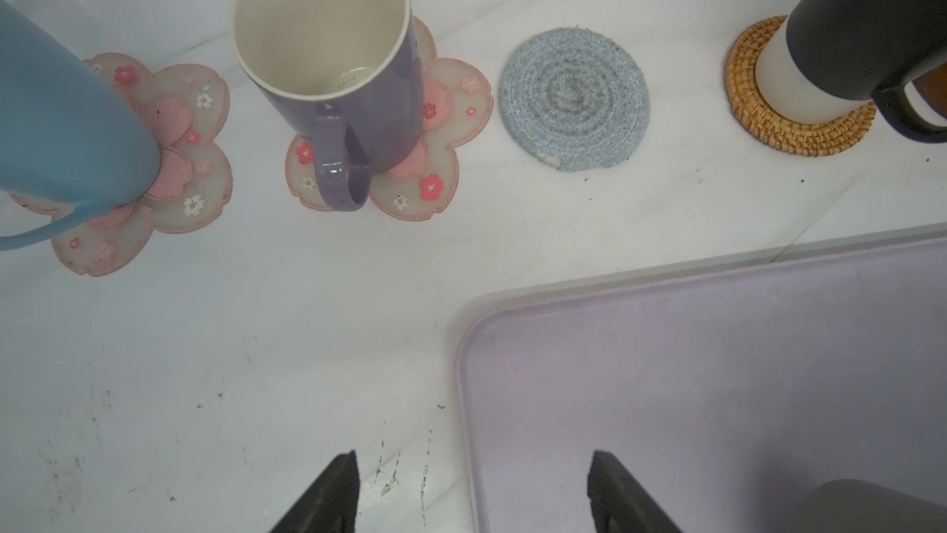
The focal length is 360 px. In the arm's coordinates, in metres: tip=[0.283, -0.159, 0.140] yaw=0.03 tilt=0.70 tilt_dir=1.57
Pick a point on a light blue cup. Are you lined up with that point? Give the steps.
Light blue cup: pixel (58, 142)
Where the gripper would land if lowered straight down: (472, 410)
Offset right in the picture ~ -0.211 m
Offset up in the picture ~ 0.130 m
Picture right, in the arm's axes = (cos(yaw), sin(yaw)) = (cos(0.03), sin(0.03)) = (1.000, 0.030)
Picture up, in the arm's axes = (-sin(yaw), cos(yaw)) = (-0.030, 1.000)
Move = offset right * picture right + offset up * picture up = -0.211 * (1.000, 0.030) + 0.130 * (-0.030, 1.000) = (-0.215, 0.124) m
New position = tip + move = (0.283, -0.159) + (-0.215, 0.124) = (0.068, -0.035) m
Length of the move = sqrt((-0.215)**2 + 0.124**2) = 0.248 m
Lined up (within 0.02 m)? 0.248 >= 0.02, so no
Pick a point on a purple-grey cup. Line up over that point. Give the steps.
Purple-grey cup: pixel (324, 34)
Where the gripper would land if lowered straight down: (472, 410)
Offset right in the picture ~ -0.090 m
Offset up in the picture ~ 0.210 m
Picture right, in the arm's axes = (cos(yaw), sin(yaw)) = (cos(0.03), sin(0.03)) = (1.000, 0.030)
Picture up, in the arm's axes = (-sin(yaw), cos(yaw)) = (-0.030, 1.000)
Move = offset right * picture right + offset up * picture up = -0.090 * (1.000, 0.030) + 0.210 * (-0.030, 1.000) = (-0.096, 0.207) m
New position = tip + move = (0.283, -0.159) + (-0.096, 0.207) = (0.187, 0.048) m
Length of the move = sqrt((-0.096)**2 + 0.207**2) = 0.228 m
Lined up to begin with (within 0.02 m)? 0.228 >= 0.02, so no
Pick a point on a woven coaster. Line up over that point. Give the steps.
Woven coaster: pixel (795, 137)
Where the gripper would land if lowered straight down: (472, 410)
Offset right in the picture ~ 0.228 m
Offset up in the picture ~ 0.167 m
Picture right, in the arm's axes = (cos(yaw), sin(yaw)) = (cos(0.03), sin(0.03)) = (1.000, 0.030)
Picture up, in the arm's axes = (-sin(yaw), cos(yaw)) = (-0.030, 1.000)
Move = offset right * picture right + offset up * picture up = 0.228 * (1.000, 0.030) + 0.167 * (-0.030, 1.000) = (0.223, 0.174) m
New position = tip + move = (0.283, -0.159) + (0.223, 0.174) = (0.506, 0.015) m
Length of the move = sqrt(0.223**2 + 0.174**2) = 0.283 m
Lined up to begin with (within 0.02 m)? 0.283 >= 0.02, so no
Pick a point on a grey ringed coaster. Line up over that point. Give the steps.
Grey ringed coaster: pixel (572, 83)
Where the gripper would land if lowered straight down: (472, 410)
Offset right in the picture ~ 0.073 m
Offset up in the picture ~ 0.207 m
Picture right, in the arm's axes = (cos(yaw), sin(yaw)) = (cos(0.03), sin(0.03)) = (1.000, 0.030)
Picture up, in the arm's axes = (-sin(yaw), cos(yaw)) = (-0.030, 1.000)
Move = offset right * picture right + offset up * picture up = 0.073 * (1.000, 0.030) + 0.207 * (-0.030, 1.000) = (0.067, 0.209) m
New position = tip + move = (0.283, -0.159) + (0.067, 0.209) = (0.350, 0.050) m
Length of the move = sqrt(0.067**2 + 0.209**2) = 0.219 m
Lined up to begin with (within 0.02 m)? 0.219 >= 0.02, so no
